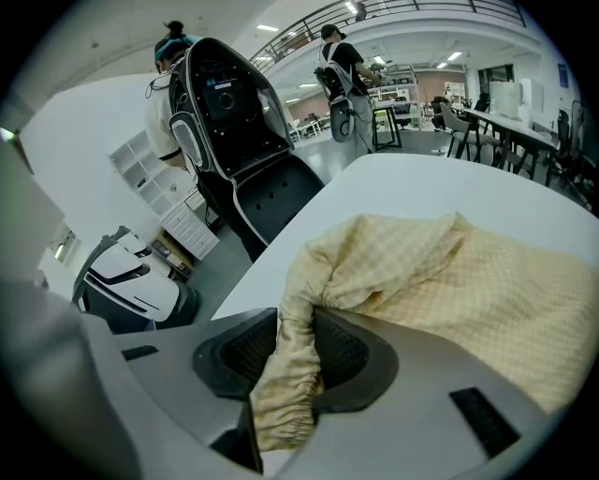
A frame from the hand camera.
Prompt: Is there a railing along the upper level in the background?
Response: Yes, a railing runs along the upper level.

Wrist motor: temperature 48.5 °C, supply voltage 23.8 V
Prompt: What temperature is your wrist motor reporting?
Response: My wrist motor is reporting a temperature of 48.5 °C.

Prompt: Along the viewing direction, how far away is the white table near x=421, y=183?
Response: I'd say 7.7 inches.

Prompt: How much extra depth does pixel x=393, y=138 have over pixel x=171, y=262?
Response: Depth difference is 25.7 inches.

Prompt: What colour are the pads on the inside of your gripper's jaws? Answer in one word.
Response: Black

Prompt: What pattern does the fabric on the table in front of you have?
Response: The fabric has a checked pattern.

